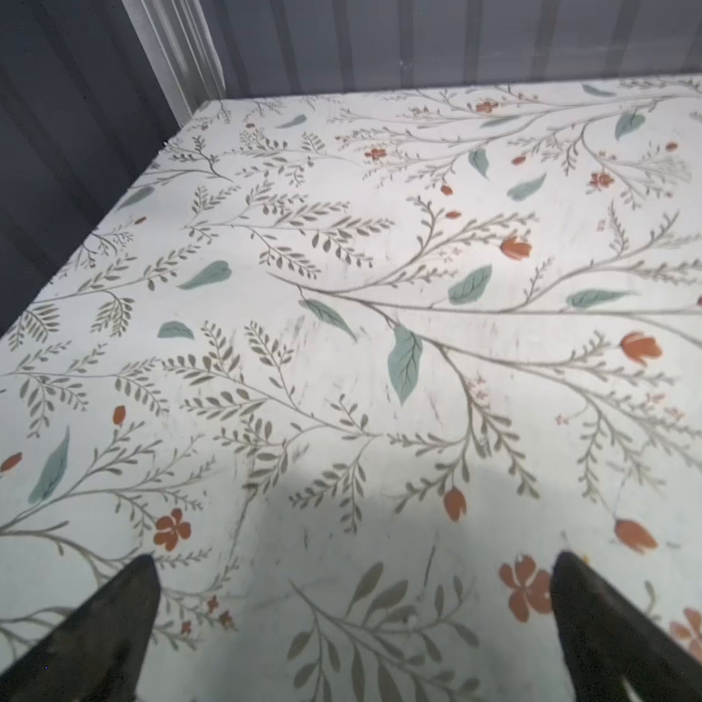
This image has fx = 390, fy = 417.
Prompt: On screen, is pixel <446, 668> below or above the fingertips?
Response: below

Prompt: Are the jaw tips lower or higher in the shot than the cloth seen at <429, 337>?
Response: lower

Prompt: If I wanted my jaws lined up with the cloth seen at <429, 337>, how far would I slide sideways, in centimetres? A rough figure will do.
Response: 4 right

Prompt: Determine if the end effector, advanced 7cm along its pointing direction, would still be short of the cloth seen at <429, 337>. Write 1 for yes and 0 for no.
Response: 1

